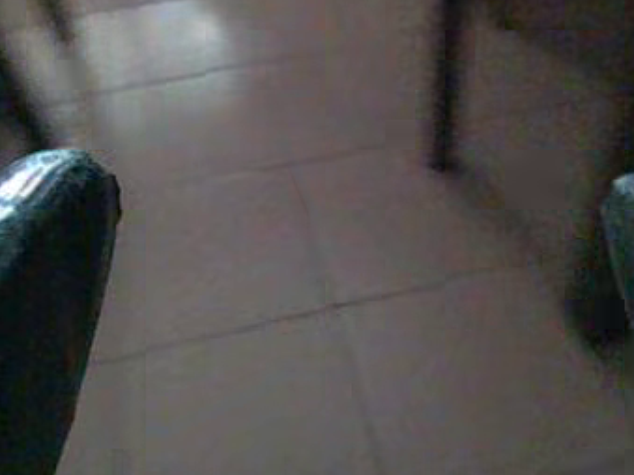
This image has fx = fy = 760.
1. Is pixel (444,403) further away from the camera than pixel (606,210)?
Options: No | Yes
Yes
2. What is the depth value of pixel (86,206)?
Options: 0.061 m | 0.091 m
0.091 m
3. Quick sanity check: pixel (169,455) more than 0.59 m out from the camera?
Options: Yes | No
Yes
4. Estimate how far pixel (169,455) lies from pixel (283,359) in the physical scene.
Options: 0.164 m | 0.346 m | 0.729 m
0.164 m
5. What's the depth of pixel (558,384) in this frame?
Options: 0.871 m | 1.260 m | 0.603 m
0.871 m
6. Let me know the depth of pixel (283,359).
Options: 0.918 m | 0.535 m
0.918 m
